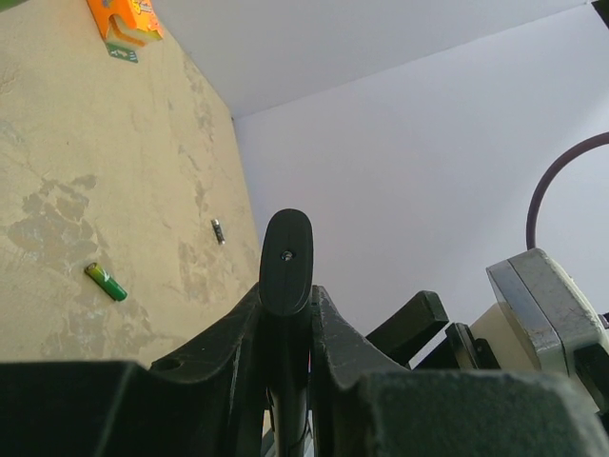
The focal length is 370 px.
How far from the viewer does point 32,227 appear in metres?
0.264

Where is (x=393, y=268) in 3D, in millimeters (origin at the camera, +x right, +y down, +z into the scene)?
(187, 85, 838)

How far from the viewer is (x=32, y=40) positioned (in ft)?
1.035

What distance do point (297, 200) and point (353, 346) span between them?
2.727ft

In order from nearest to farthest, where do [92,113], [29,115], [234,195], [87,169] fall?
[29,115]
[87,169]
[92,113]
[234,195]

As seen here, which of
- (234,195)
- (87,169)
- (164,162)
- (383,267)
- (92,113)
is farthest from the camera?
(383,267)

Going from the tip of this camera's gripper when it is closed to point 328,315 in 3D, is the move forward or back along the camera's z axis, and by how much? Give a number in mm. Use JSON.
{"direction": "back", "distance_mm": 39}

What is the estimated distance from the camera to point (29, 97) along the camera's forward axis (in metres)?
0.295

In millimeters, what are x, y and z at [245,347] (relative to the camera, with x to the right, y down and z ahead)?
(-16, 28, 89)

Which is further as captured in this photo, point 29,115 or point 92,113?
point 92,113

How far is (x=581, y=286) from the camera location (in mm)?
756

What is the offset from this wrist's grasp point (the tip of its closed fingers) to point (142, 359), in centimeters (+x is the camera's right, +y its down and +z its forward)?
(-14.8, 9.5, 19.4)

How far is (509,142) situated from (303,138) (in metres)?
0.487

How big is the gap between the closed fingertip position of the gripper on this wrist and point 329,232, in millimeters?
734

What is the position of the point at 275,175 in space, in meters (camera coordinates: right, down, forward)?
(-0.088, -0.140, 0.933)

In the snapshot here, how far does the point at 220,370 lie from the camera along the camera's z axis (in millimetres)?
68

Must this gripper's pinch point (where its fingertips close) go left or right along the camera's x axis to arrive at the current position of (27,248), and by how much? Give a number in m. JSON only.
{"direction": "left", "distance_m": 0.189}

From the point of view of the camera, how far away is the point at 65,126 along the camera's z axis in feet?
1.068

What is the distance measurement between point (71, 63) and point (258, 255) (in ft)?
1.732

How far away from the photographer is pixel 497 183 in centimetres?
83.3

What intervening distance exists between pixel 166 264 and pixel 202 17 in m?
0.467

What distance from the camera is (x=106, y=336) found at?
30.5 cm

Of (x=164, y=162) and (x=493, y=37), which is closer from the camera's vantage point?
(x=164, y=162)

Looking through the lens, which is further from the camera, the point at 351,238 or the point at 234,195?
the point at 351,238

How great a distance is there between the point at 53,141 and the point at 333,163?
2.201 ft

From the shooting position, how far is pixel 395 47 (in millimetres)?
859

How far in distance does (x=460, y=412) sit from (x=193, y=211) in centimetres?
55.1
